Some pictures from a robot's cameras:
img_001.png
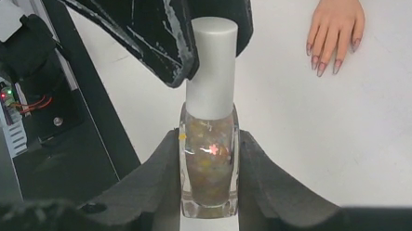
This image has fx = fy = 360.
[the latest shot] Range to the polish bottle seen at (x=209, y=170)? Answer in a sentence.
The picture puts the polish bottle seen at (x=209, y=170) at a depth of 12.0 cm.
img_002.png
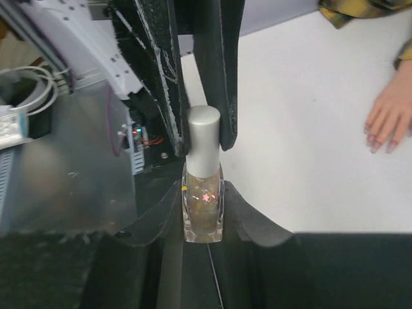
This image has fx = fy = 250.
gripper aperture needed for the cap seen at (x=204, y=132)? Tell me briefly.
The cap seen at (x=204, y=132) is approximately 1.3 cm in width.
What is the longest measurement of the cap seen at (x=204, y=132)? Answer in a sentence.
The length of the cap seen at (x=204, y=132) is about 3.4 cm.
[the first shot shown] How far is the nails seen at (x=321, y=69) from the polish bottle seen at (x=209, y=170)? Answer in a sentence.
The distance from the nails seen at (x=321, y=69) to the polish bottle seen at (x=209, y=170) is 50.5 cm.
